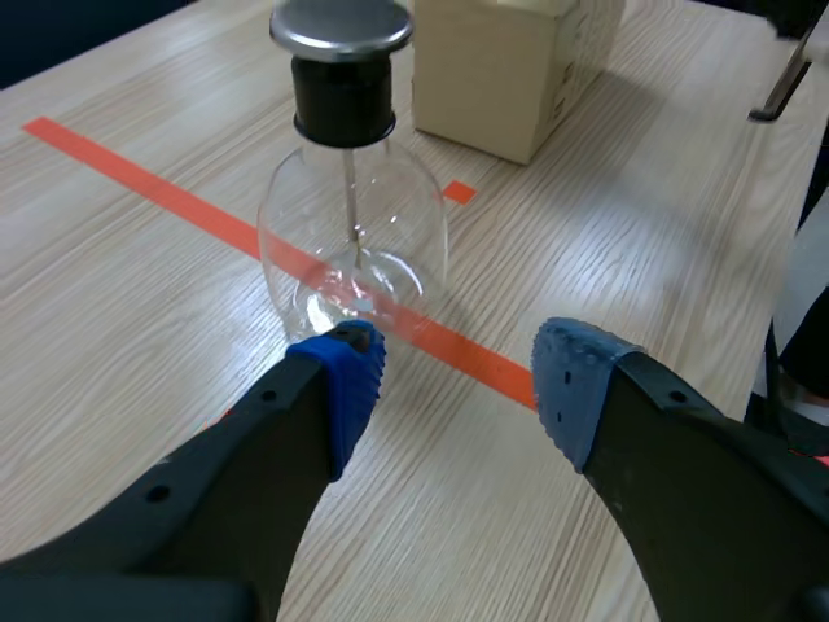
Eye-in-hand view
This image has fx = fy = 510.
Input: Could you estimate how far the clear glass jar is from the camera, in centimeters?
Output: 21.8 cm.
